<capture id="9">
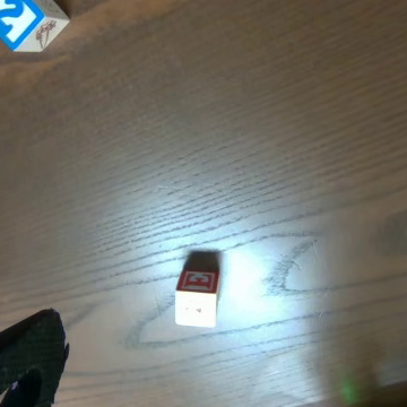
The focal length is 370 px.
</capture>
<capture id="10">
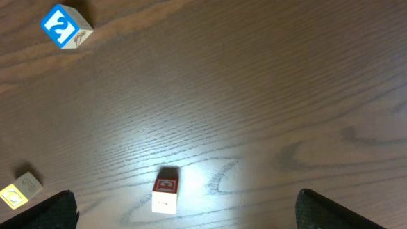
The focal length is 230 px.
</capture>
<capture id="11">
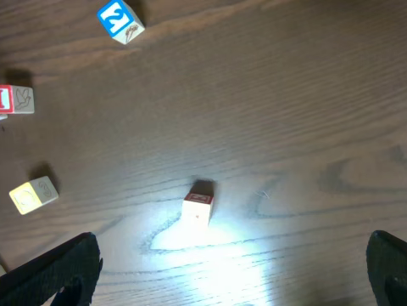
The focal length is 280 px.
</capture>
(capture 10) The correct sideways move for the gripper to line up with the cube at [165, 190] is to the left.
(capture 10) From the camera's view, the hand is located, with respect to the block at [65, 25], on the right.
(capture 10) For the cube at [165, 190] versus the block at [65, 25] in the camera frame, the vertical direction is down.
